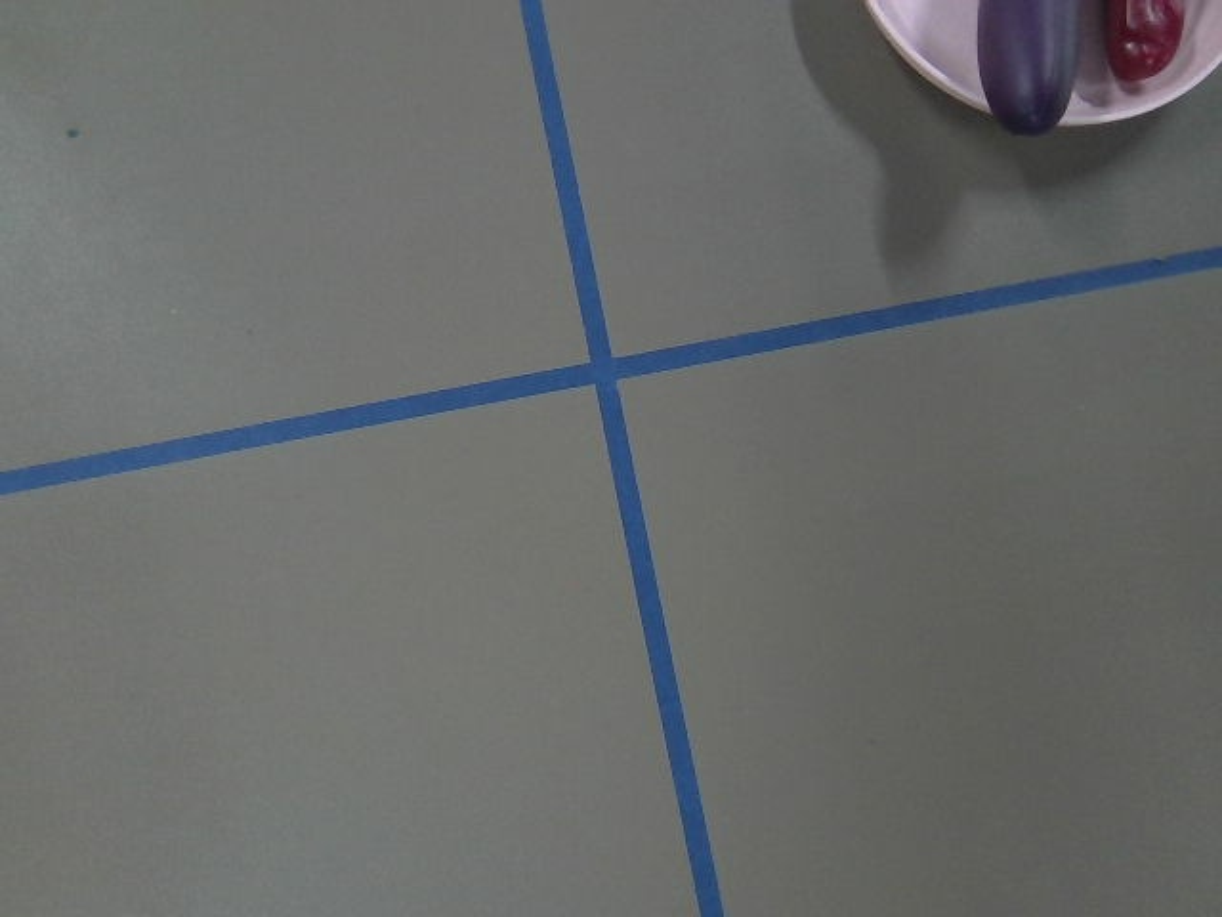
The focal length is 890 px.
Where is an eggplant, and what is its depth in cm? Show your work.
Pixel: (1028, 39)
Edges: (980, 66), (1077, 66)
Span in the image = 1077 − 980 = 97 px
True span ≈ 3.8 cm
Depth = focal length × true span / span in the image = 890 × 3.8 / 97 = 34.9 cm
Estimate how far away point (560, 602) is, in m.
0.393
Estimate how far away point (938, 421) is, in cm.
40.7
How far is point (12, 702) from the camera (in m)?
0.380
